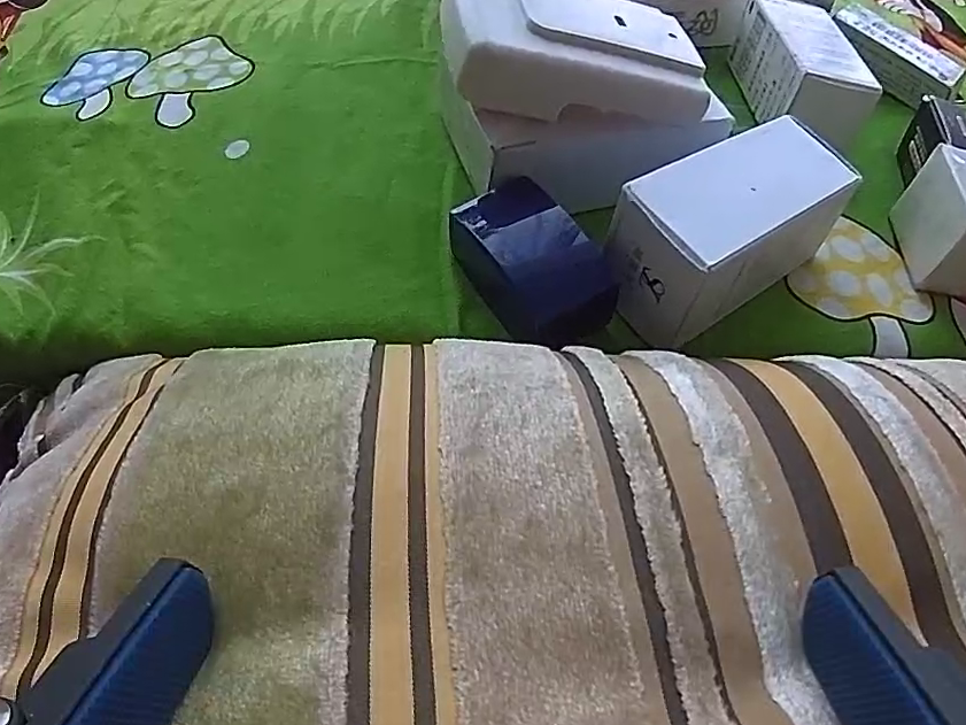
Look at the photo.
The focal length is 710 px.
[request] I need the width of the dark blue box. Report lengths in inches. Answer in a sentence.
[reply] I'd put it at 1.4 inches.
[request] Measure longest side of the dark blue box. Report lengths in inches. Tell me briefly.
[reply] around 2.0 inches
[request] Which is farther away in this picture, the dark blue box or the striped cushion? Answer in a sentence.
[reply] The dark blue box is further away.
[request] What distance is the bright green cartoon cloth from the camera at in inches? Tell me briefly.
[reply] Roughly 8.8 inches from the viewpoint.
